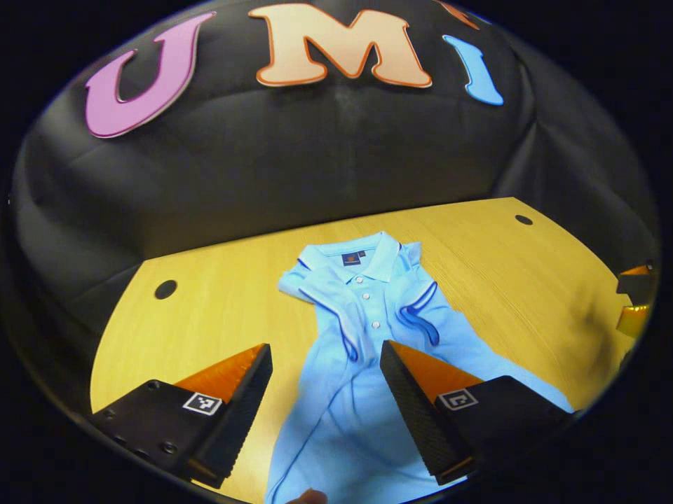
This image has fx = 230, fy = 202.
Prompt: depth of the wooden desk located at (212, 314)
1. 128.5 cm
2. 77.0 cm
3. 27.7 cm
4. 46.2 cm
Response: 3. 27.7 cm

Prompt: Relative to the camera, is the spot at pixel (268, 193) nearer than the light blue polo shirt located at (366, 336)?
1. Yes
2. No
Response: 2. No

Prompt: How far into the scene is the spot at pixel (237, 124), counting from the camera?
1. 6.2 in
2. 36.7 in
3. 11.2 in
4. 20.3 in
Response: 3. 11.2 in

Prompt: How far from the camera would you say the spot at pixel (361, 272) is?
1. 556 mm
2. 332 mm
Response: 2. 332 mm

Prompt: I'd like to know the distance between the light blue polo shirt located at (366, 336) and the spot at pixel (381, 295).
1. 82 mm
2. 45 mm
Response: 1. 82 mm

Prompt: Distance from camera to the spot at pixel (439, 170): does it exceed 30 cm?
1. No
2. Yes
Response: 2. Yes

